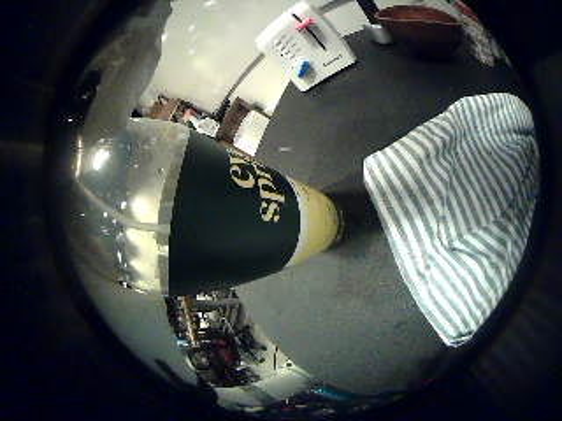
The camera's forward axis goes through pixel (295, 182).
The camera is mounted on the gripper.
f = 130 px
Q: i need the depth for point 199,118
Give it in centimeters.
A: 73.3cm
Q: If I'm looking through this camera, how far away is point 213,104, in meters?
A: 1.106m
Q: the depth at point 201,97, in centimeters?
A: 100.2cm
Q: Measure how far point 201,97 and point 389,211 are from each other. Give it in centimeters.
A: 164.5cm
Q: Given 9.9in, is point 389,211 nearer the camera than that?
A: yes
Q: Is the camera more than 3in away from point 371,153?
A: yes
